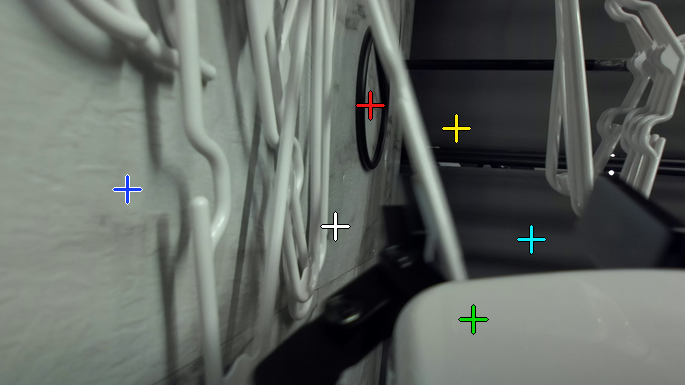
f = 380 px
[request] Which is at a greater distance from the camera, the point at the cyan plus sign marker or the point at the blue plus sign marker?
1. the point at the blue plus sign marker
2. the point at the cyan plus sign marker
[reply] 2.
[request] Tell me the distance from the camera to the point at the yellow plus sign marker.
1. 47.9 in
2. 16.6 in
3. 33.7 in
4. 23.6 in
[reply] 3.
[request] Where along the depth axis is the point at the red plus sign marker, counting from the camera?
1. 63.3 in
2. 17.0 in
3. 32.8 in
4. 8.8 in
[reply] 2.
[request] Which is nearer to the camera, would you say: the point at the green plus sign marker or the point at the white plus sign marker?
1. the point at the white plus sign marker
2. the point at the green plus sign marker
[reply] 2.
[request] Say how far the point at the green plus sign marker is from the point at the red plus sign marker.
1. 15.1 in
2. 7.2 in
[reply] 1.
